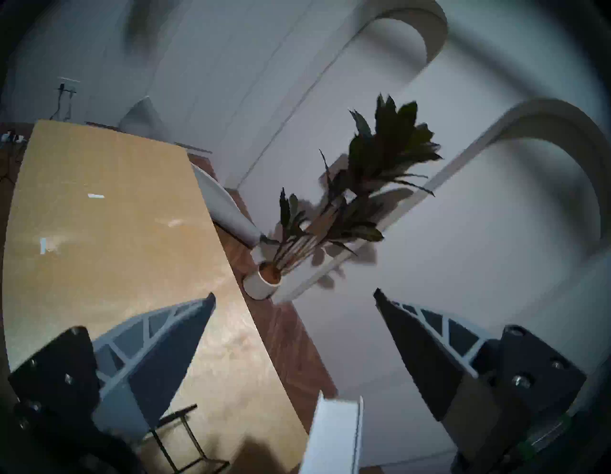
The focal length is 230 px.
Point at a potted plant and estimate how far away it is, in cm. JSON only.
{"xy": [380, 157], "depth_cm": 99.7}
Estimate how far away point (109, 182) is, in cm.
63.6
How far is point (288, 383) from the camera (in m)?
1.410
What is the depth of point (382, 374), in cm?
142.2
